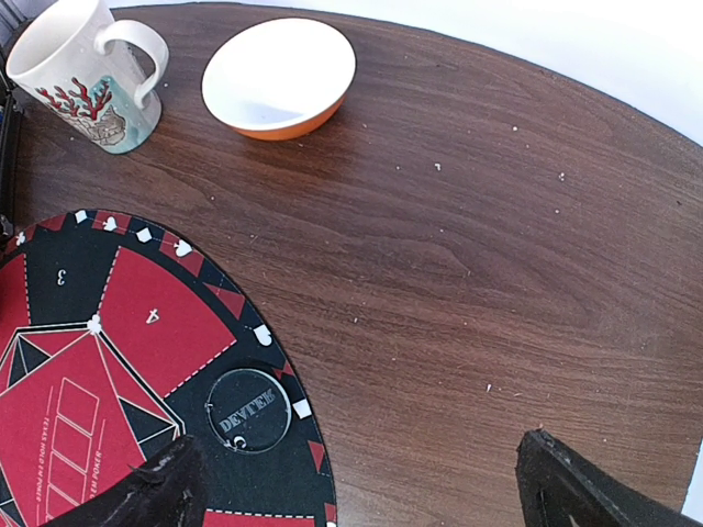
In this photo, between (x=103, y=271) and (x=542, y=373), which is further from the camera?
(x=103, y=271)

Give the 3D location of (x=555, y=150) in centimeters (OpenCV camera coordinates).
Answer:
(17.7, -9.7, 29.1)

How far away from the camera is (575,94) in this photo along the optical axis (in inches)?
12.13

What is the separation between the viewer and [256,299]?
261 millimetres

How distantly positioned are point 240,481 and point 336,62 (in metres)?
0.322

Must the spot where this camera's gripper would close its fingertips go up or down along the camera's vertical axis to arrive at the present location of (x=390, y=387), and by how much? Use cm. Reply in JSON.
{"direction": "down", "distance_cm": 3.2}

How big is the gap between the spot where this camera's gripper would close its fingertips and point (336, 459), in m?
0.163

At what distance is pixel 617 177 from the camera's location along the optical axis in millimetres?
285

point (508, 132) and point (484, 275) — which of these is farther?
point (508, 132)

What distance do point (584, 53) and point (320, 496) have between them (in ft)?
1.489

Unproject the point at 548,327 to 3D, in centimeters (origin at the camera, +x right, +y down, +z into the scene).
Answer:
(14.4, 5.1, 25.3)

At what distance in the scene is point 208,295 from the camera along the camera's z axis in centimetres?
26.0

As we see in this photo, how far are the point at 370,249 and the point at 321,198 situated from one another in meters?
0.055

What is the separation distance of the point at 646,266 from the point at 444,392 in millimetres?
216

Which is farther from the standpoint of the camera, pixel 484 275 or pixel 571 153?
pixel 571 153

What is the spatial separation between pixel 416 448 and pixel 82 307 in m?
0.290

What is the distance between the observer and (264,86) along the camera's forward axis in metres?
0.285

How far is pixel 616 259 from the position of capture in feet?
0.869

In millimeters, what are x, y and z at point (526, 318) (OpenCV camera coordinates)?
(126, 43, 255)

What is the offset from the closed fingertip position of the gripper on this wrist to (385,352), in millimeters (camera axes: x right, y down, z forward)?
(18, 9, 159)

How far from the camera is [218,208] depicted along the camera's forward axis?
0.280 m

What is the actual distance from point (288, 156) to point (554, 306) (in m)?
0.240

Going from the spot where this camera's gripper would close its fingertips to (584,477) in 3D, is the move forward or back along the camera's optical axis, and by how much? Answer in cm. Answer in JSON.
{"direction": "back", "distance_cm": 3.1}

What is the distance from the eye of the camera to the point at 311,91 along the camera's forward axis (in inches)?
11.32

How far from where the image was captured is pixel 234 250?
271mm
